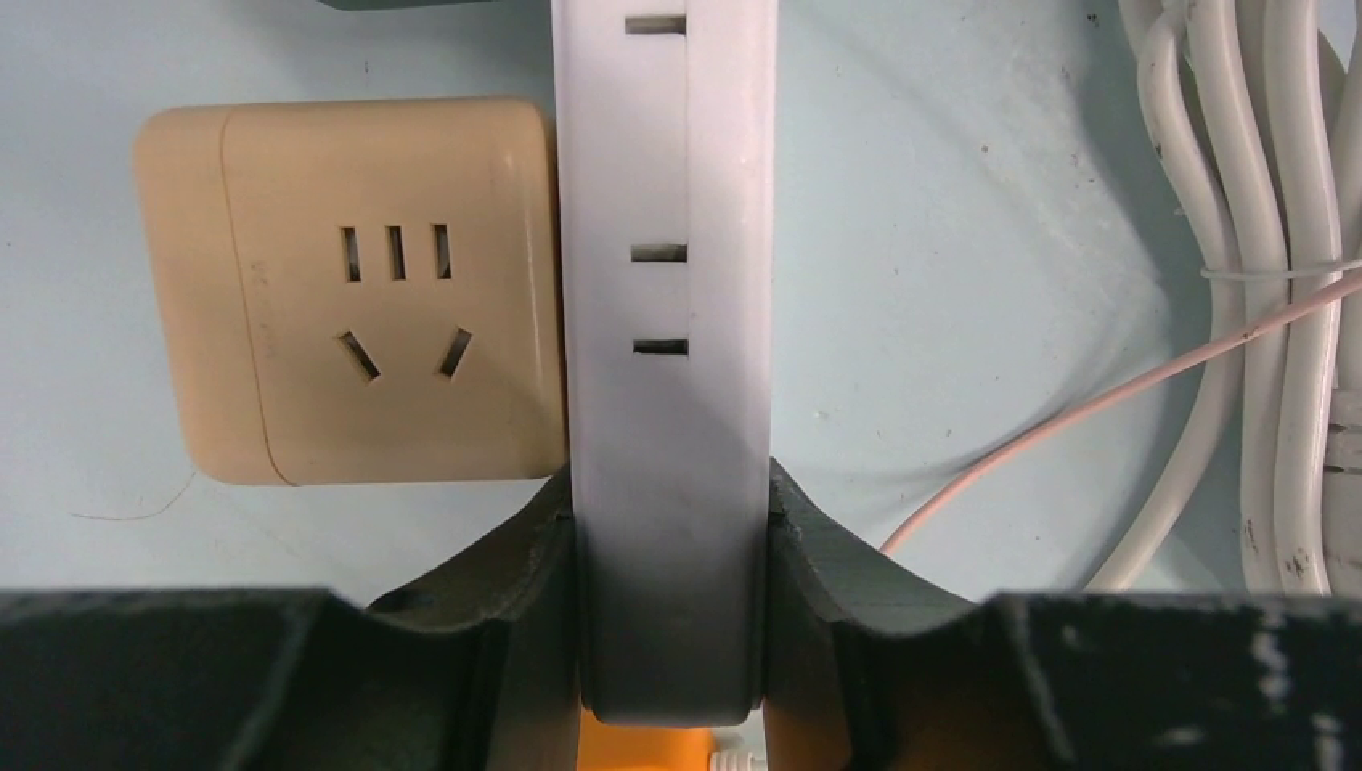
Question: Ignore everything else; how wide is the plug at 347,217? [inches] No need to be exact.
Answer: 2 inches

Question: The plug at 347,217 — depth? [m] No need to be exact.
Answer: 0.09 meters

